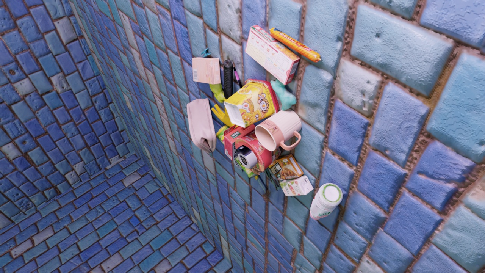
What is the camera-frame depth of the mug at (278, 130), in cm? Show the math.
Edge pixels: (254, 128), (301, 128)
Actual size across the line of sight ≈ 12.9 cm
Size in pixels = 301 − 254 = 47 px
Focal length ≈ 350 px
Distance = focal length × actual size / size in pixels = 350 × 12.9 / 47 = 96.1 cm
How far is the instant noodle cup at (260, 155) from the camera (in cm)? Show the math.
Edge pixels: (235, 140), (270, 164)
Actual size across the line of sight ≈ 13.7 cm
Size in pixels = √((270 − 235)² + (164 − 140)²) = 42 px
Distance = focal length × actual size / size in pixels = 350 × 13.7 / 42 = 114.2 cm
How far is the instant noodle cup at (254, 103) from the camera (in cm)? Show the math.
Edge pixels: (227, 112), (273, 90)
Actual size across the line of sight ≈ 14.8 cm
Size in pixels = √((273 − 227)² + (112 − 90)²) = 51 px
Distance = focal length × actual size / size in pixels = 350 × 14.8 / 51 = 101.6 cm
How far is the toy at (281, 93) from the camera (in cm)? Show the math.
Edge pixels: (277, 79), (289, 108)
Actual size across the line of sight ≈ 8.4 cm
Size in pixels = √((289 − 277)² + (108 − 79)²) = 31 px
Distance = focal length × actual size / size in pixels = 350 × 8.4 / 31 = 94.8 cm
